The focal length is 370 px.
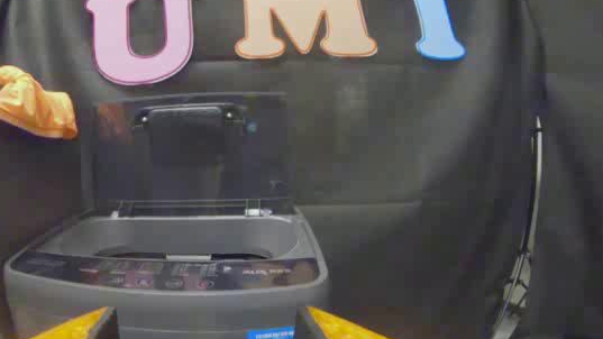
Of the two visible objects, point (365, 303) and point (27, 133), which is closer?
point (27, 133)

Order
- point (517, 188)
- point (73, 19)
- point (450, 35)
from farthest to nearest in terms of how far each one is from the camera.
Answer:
point (517, 188) → point (450, 35) → point (73, 19)

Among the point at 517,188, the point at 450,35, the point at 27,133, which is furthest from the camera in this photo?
the point at 517,188

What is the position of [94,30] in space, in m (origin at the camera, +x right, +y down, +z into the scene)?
(-0.480, -0.394, 0.728)

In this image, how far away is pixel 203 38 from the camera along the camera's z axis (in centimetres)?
74.6

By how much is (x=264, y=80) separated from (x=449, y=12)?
0.546 meters

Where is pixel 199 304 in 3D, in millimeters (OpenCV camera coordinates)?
(-89, 144, 309)

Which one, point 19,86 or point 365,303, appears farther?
point 365,303

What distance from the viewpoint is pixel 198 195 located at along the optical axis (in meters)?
0.794

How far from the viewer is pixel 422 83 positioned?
0.835m

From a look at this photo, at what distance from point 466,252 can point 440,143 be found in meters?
0.340

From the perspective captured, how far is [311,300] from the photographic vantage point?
33.3cm

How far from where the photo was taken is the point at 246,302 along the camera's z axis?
0.318 meters

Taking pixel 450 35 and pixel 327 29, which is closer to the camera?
pixel 327 29

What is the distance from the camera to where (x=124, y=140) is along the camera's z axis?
0.759 m

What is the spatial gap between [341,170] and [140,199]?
18.24 inches

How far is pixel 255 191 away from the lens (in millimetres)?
805

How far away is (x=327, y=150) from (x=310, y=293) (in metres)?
0.513

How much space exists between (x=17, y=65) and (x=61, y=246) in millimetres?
656

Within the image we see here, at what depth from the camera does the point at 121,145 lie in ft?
2.490

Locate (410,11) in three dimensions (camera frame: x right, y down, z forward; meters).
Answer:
(0.294, -0.440, 0.817)

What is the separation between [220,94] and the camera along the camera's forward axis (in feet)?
2.506

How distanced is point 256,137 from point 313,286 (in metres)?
0.510
